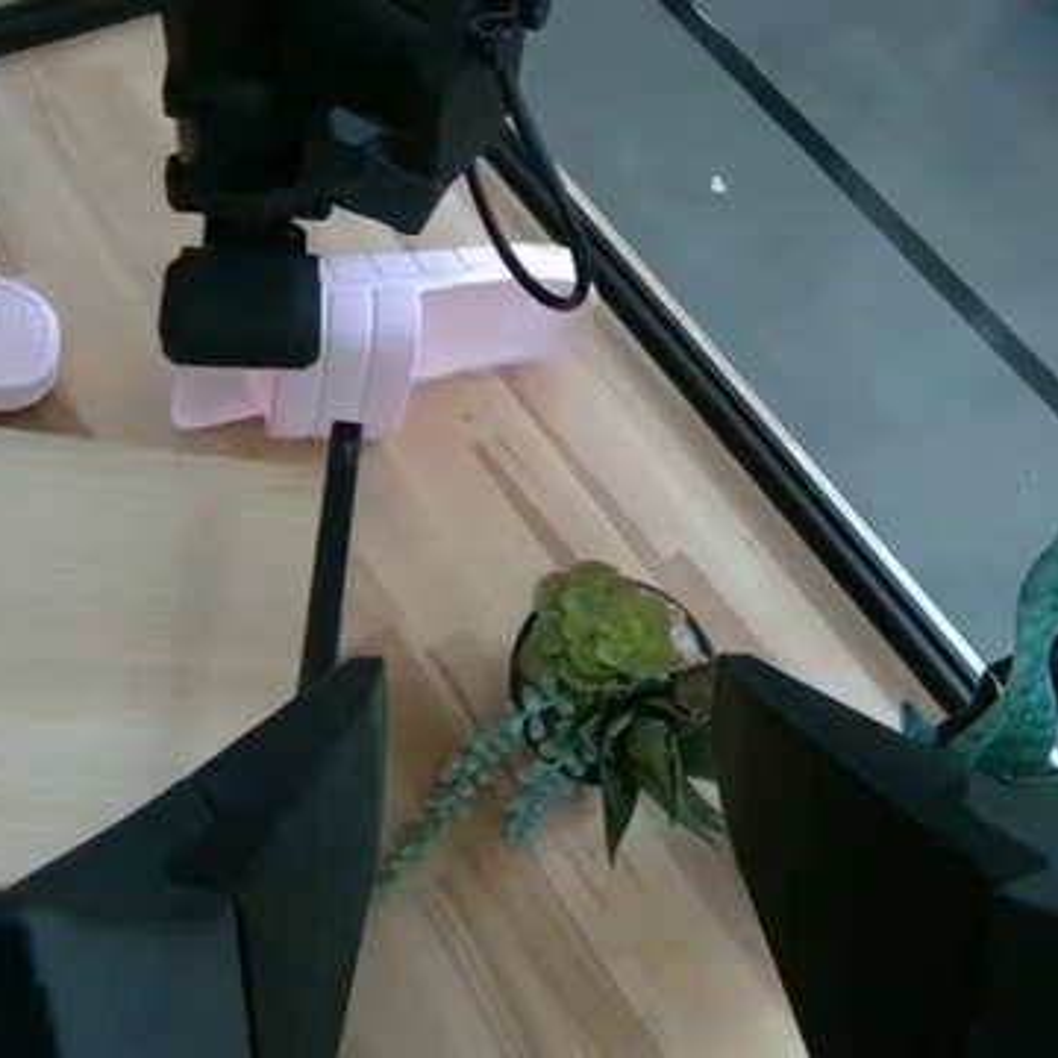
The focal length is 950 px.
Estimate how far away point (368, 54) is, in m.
0.30
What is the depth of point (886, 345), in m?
1.86
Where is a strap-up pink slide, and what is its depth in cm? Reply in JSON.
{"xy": [430, 312], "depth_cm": 53.3}
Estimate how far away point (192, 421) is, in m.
0.52
